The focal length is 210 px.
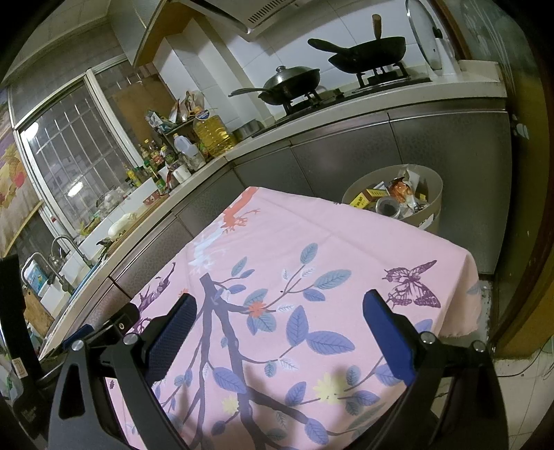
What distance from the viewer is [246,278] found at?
0.342m

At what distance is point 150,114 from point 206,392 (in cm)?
143.0

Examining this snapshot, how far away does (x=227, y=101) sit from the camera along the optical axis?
1.197 m

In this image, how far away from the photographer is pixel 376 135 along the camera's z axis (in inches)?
20.38

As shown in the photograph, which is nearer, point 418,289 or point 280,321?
point 418,289

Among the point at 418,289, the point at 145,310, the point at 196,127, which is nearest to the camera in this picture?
the point at 418,289

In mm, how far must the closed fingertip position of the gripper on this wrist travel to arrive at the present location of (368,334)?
123

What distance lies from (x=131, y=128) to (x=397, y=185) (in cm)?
157.6

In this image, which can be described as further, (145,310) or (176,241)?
(176,241)

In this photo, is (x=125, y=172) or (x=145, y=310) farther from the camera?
(x=125, y=172)

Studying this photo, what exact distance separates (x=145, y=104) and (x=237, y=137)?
2.650 ft

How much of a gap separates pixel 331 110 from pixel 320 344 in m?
0.595

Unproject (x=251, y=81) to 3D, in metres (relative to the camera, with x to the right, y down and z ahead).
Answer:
(-0.179, -1.016, 1.108)

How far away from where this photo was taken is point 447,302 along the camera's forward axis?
0.160 m

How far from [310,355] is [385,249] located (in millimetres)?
157

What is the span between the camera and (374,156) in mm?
569

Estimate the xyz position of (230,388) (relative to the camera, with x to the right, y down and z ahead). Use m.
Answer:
(-0.057, 0.180, 0.203)

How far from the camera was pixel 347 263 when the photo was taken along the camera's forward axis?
265 millimetres

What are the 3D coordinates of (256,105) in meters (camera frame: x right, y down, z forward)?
(-0.143, -0.832, 1.161)

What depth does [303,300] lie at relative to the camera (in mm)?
258

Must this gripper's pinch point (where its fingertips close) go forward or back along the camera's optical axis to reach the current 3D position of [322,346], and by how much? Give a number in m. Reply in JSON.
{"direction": "forward", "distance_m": 0.071}

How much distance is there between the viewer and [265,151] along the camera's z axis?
32.00 inches

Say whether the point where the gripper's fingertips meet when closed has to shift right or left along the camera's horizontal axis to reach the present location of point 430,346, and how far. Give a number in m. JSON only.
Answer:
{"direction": "right", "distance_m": 0.058}

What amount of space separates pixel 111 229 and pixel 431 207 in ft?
4.159

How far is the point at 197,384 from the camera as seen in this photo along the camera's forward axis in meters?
0.221

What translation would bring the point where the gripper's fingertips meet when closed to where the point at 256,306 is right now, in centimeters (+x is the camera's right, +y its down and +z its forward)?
(-3.2, 6.0, 15.7)

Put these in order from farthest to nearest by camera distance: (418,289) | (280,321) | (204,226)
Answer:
(204,226) → (280,321) → (418,289)
